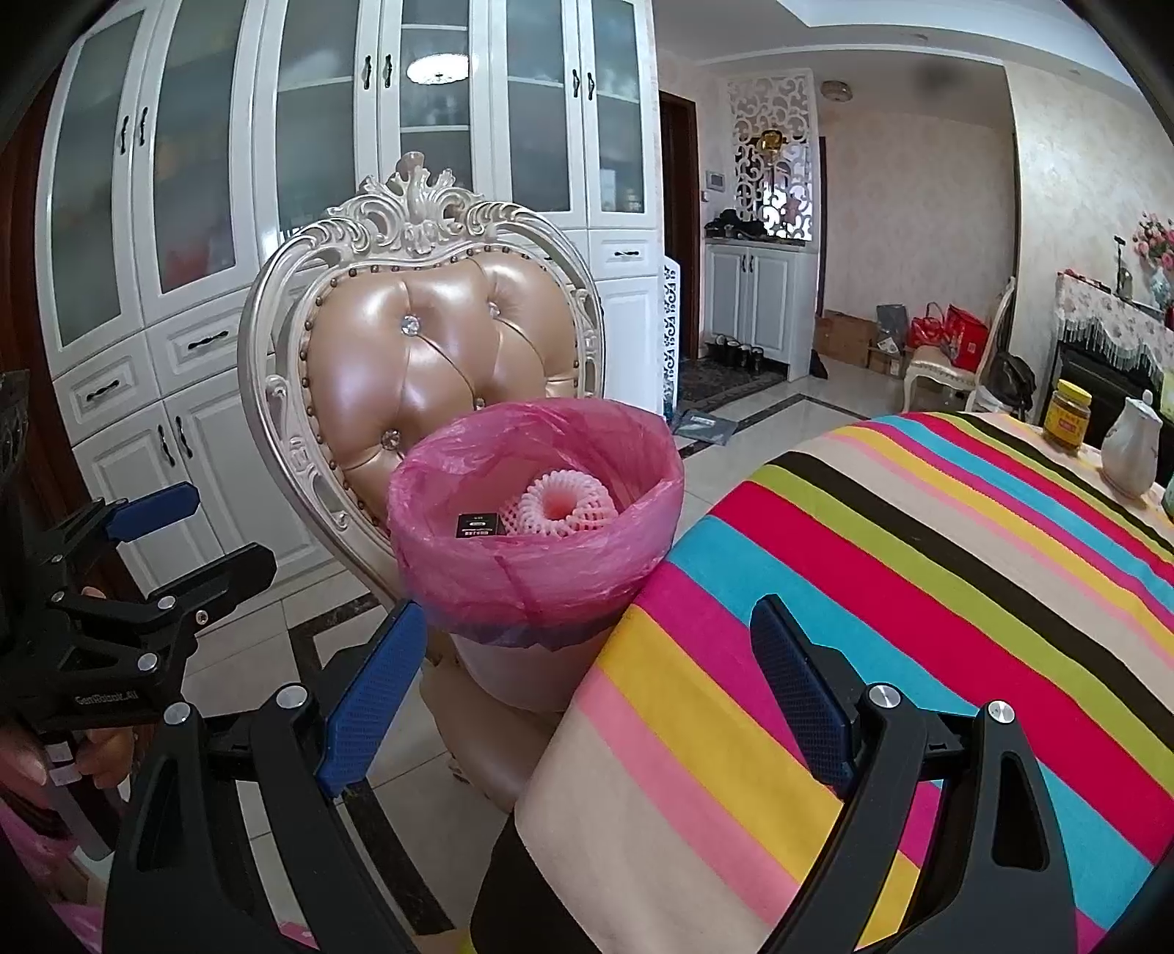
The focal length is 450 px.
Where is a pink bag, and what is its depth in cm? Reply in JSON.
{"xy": [499, 591], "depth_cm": 27.8}
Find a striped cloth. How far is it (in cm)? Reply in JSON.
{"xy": [972, 564], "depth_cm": 26.8}
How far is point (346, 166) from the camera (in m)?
0.903
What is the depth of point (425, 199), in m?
0.483
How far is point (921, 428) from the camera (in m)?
0.487
